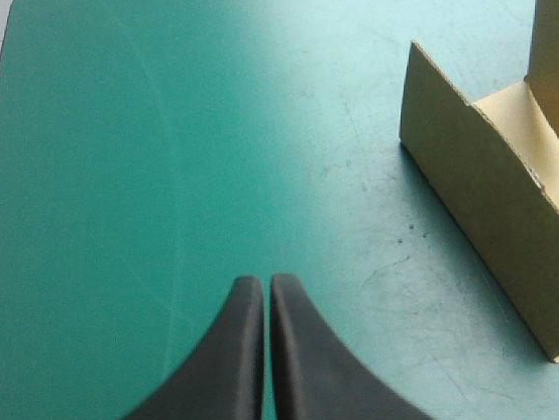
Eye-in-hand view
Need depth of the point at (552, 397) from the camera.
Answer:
Roughly 11.2 in
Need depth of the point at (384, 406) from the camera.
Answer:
Roughly 2.7 in
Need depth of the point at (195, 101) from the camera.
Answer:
Roughly 17.3 in
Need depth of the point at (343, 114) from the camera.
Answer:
Roughly 15.8 in
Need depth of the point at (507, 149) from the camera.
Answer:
Roughly 9.9 in
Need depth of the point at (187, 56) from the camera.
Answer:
Roughly 18.5 in
